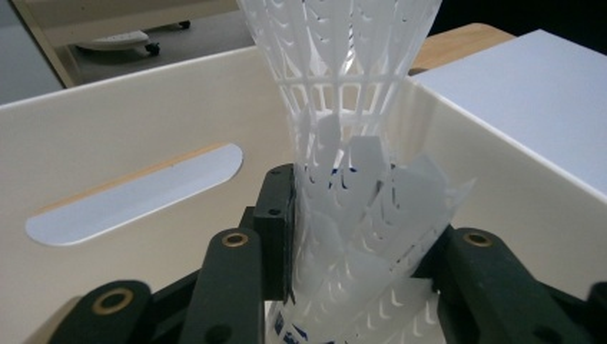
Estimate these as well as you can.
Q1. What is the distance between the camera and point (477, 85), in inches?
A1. 15

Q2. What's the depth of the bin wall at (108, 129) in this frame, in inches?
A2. 4

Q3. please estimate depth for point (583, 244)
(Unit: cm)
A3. 8

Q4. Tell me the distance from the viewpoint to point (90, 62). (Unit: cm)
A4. 150

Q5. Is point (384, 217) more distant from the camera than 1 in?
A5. Yes.

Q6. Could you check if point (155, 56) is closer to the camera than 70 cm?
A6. No.

